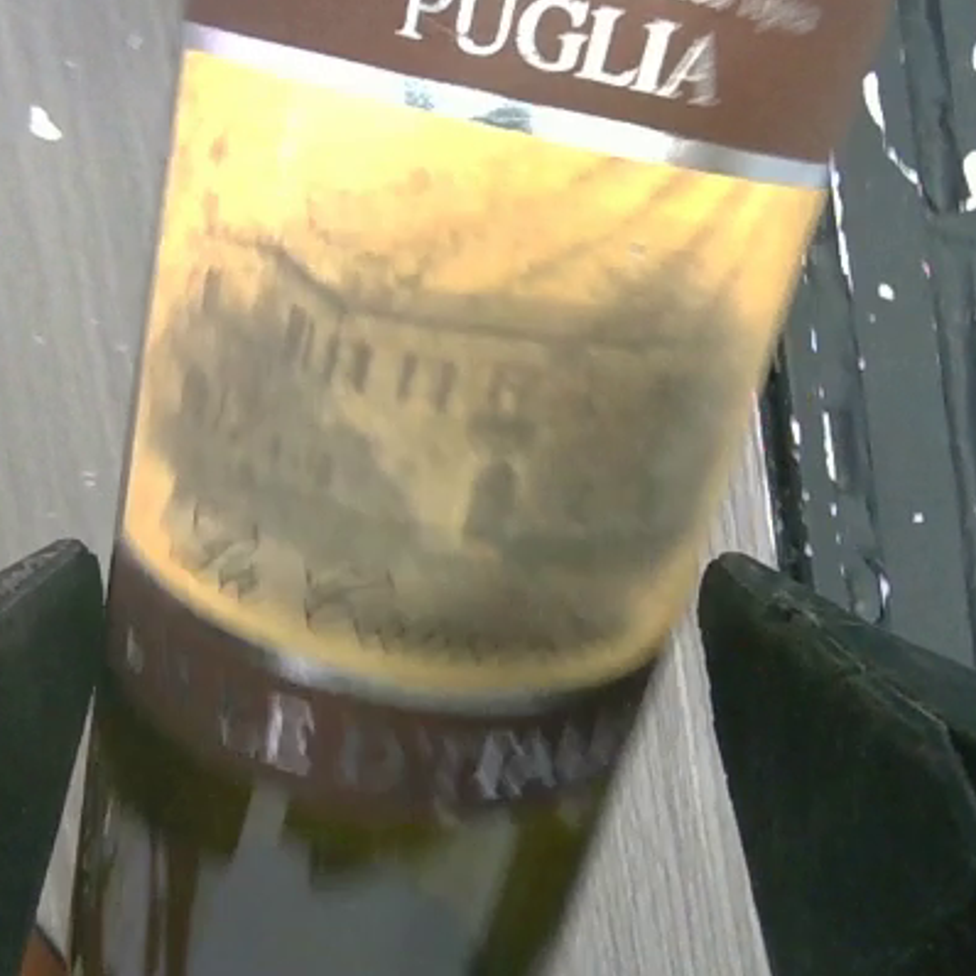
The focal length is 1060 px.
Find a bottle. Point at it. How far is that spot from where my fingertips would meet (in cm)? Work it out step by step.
Where the fingertips would meet: pixel (396, 566), depth ≈ 14.9 cm
Bottle: pixel (533, 38), depth ≈ 8.9 cm
Ahead = object depth - fingertip depth = 8.9 - 14.9 = -6.0 cm
Right of the fingertips ≈ 1.3 cm
Down from the fingertips ≈ -5.2 cm
Total distance = sqrt(ahead^2 + right^2 + down^2) = sqrt((-6.0)^2 + 1.3^2 + (-5.2)^2) = 8.0 cm
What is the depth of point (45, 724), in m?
0.13
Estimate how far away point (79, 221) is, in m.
0.32
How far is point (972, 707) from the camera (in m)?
0.09
